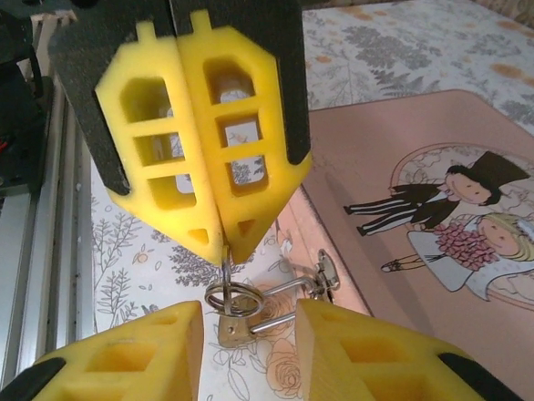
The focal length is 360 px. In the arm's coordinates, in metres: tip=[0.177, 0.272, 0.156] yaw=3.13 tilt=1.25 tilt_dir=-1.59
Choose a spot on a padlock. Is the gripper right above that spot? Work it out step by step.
Padlock: pixel (234, 331)
Going straight down, the gripper lands: below the image
Gap right in the image ≈ -0.004 m
Gap up in the image ≈ 0.051 m
Image right, in the arm's axes = (cos(yaw), sin(yaw)) = (cos(3.13), sin(3.13)) = (-1.000, 0.012)
Image up, in the arm's axes = (-sin(yaw), cos(yaw)) = (-0.012, -1.000)
Move = gap right * image right + gap up * image up = -0.004 * (-1.000, 0.012) + 0.051 * (-0.012, -1.000) = (0.003, -0.051) m
New position = tip + move = (0.177, 0.272) + (0.003, -0.051) = (0.180, 0.221) m
Distance to move = sqrt(0.003^2 + (-0.051)^2) = 0.051 m
Lined up (within 0.02 m)? 0.051 >= 0.02, so no
